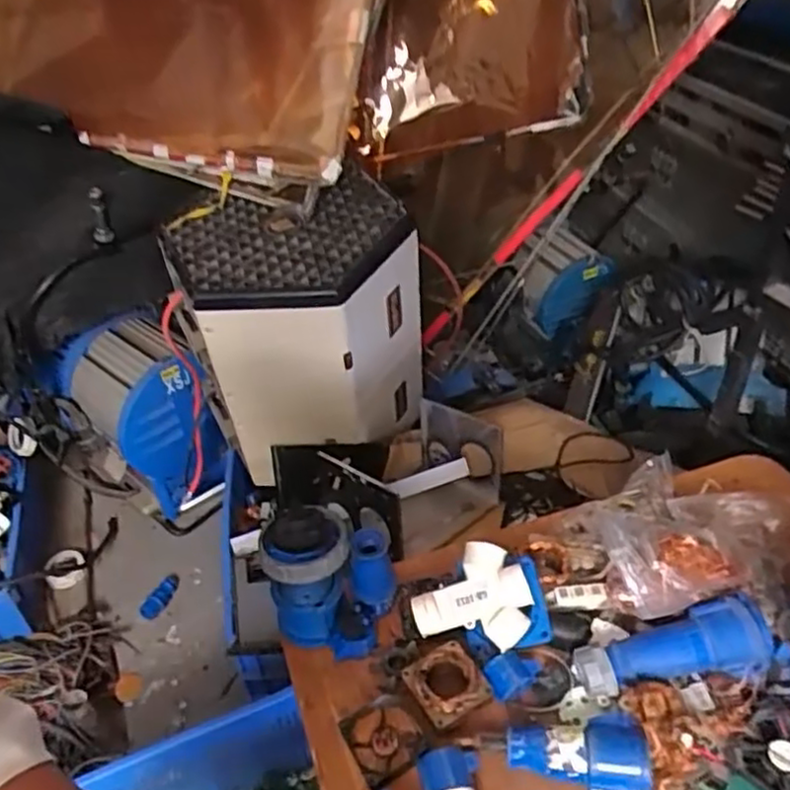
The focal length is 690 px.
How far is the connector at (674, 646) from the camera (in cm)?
78.4
